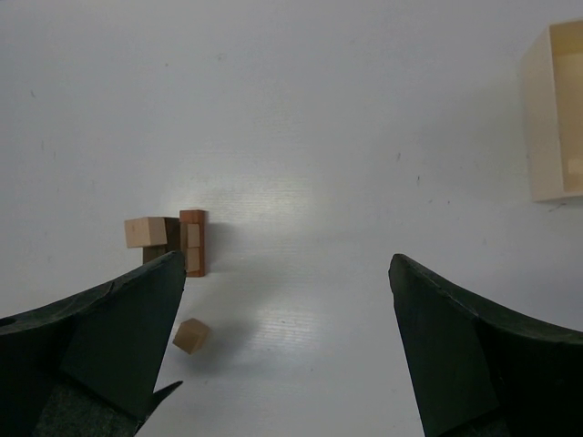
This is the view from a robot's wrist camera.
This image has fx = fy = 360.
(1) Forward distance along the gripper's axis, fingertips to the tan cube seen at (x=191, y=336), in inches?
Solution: 3.6 inches
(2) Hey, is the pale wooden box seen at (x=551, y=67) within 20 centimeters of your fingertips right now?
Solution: nope
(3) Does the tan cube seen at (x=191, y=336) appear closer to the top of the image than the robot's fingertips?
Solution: nope
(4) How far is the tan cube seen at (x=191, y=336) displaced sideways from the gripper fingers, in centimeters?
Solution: 13.3 centimeters left
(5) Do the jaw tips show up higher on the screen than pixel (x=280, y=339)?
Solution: yep
